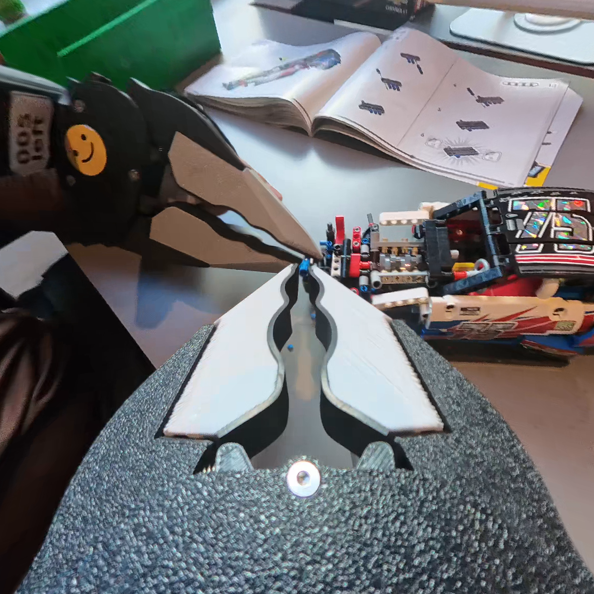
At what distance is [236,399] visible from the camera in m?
0.07

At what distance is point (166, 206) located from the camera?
0.18 metres

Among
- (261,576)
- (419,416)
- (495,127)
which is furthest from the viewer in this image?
(495,127)

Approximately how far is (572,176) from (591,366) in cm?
19.8

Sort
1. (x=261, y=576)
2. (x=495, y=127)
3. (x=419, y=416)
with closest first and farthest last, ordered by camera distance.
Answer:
1. (x=261, y=576)
2. (x=419, y=416)
3. (x=495, y=127)

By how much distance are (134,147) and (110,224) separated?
0.05 m

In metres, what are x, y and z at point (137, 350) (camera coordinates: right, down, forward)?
(-0.198, 0.066, 0.359)

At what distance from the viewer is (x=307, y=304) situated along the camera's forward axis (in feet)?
0.85

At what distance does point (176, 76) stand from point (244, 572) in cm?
65.4

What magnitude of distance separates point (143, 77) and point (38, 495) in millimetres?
562

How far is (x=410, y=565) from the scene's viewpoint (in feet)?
0.14

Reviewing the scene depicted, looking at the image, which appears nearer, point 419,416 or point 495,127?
point 419,416

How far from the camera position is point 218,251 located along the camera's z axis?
17.1cm

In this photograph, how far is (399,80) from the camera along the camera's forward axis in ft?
1.14

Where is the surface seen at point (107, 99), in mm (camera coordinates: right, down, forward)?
(-98, -103, 150)

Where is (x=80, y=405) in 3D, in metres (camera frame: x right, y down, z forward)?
(-0.229, 0.115, 0.307)

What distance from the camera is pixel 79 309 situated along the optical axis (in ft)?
1.27

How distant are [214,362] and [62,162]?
0.17 metres

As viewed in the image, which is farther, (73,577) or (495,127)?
(495,127)

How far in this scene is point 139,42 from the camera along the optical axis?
43.0 centimetres

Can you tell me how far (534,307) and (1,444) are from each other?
41.7cm

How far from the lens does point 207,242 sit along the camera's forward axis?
171 mm
